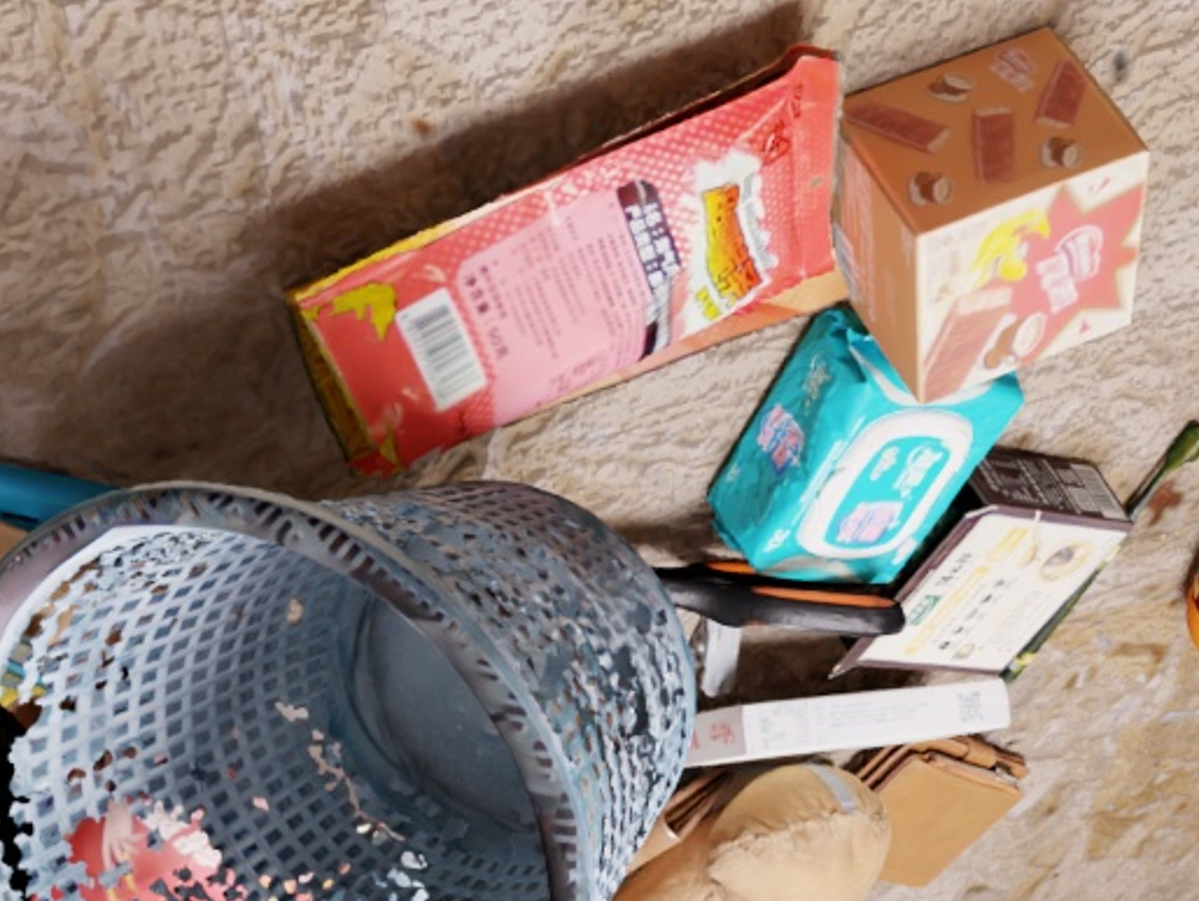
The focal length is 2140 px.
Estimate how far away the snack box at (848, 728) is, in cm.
106.2
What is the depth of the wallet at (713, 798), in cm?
114.6
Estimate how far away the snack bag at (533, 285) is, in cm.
76.4
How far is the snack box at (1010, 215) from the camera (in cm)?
80.8
